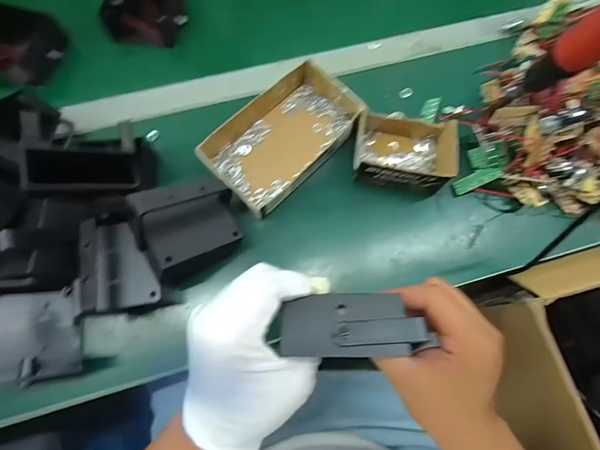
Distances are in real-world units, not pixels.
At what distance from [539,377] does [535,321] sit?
63mm

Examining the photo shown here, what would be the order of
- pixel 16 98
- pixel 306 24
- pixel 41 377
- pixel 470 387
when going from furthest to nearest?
pixel 306 24 → pixel 16 98 → pixel 41 377 → pixel 470 387

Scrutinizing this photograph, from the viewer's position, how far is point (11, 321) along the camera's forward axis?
12.76 inches

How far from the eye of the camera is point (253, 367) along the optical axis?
0.652ft

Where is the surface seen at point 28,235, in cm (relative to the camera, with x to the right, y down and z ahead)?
(-24.6, 1.0, 29.6)

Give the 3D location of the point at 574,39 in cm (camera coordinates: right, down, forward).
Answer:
(21.4, -14.5, 25.5)

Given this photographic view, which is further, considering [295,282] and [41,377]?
[41,377]

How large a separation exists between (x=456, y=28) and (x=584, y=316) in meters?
0.425

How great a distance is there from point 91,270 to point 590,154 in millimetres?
530

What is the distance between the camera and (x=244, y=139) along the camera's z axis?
1.303ft

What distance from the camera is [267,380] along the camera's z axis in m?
0.203

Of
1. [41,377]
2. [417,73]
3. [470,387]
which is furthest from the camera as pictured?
[417,73]

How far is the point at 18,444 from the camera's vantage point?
1.614ft

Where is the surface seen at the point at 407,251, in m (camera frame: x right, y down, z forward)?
(0.121, 0.029, 0.366)

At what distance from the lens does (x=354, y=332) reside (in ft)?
0.683

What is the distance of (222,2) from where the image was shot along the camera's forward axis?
0.641m

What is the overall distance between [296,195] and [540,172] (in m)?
0.280

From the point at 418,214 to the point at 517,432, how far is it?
0.277 metres

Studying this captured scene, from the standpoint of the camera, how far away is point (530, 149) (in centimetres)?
35.5

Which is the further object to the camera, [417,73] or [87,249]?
[417,73]

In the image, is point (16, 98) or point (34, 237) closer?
point (34, 237)

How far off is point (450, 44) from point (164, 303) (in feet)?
1.646

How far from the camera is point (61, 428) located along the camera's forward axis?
0.521m
